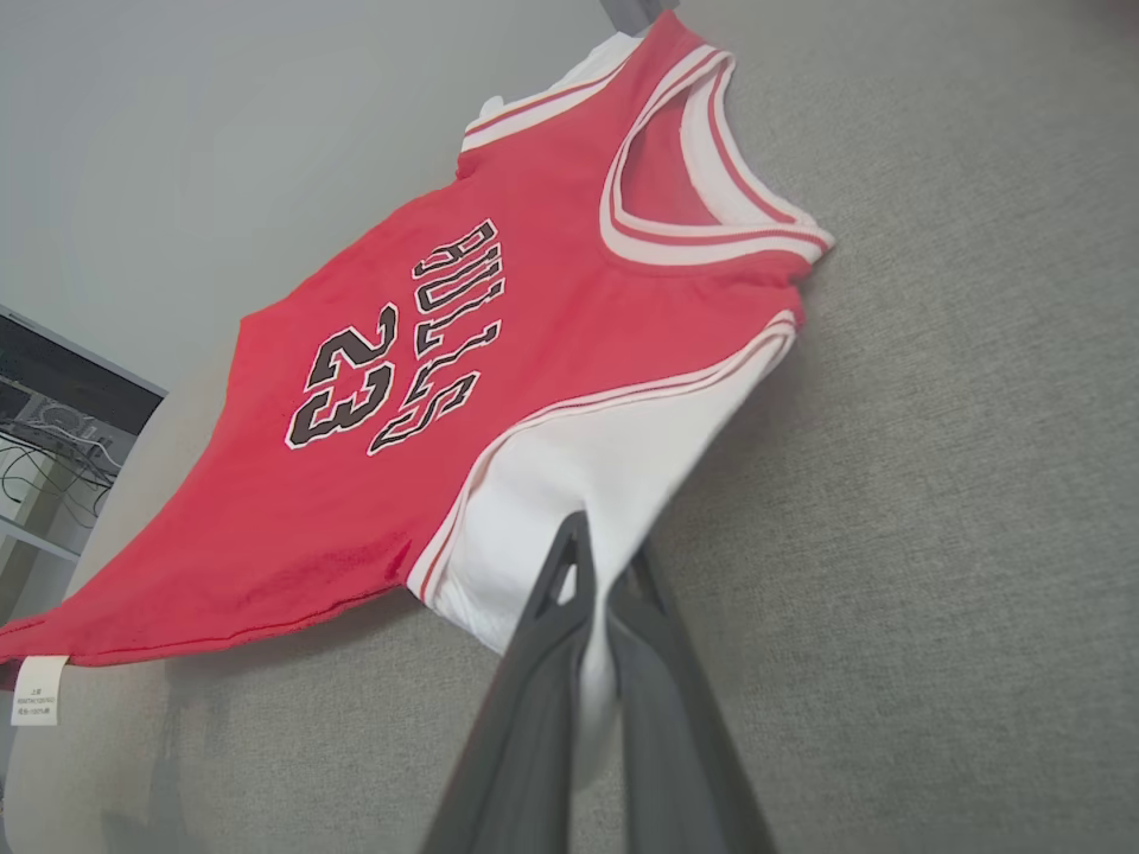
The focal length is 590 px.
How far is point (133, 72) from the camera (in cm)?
63.5
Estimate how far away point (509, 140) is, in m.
0.364
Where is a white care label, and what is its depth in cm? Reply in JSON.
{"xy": [37, 689], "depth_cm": 25.6}
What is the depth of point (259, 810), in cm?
24.4
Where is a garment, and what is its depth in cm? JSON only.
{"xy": [495, 377], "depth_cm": 26.7}
